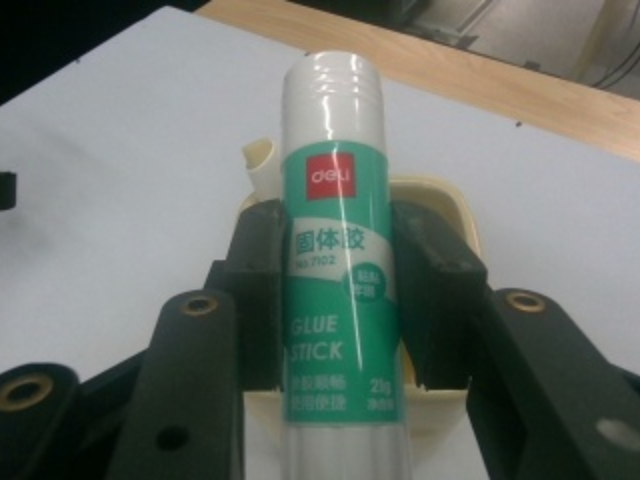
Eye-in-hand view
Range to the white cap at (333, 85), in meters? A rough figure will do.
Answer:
0.11
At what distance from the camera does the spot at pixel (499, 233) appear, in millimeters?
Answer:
278
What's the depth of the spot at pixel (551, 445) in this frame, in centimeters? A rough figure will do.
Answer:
5
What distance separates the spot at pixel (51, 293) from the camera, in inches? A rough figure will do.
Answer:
11
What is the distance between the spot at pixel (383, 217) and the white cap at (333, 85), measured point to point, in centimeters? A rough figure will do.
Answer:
4
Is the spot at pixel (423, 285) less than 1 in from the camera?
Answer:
Nope.
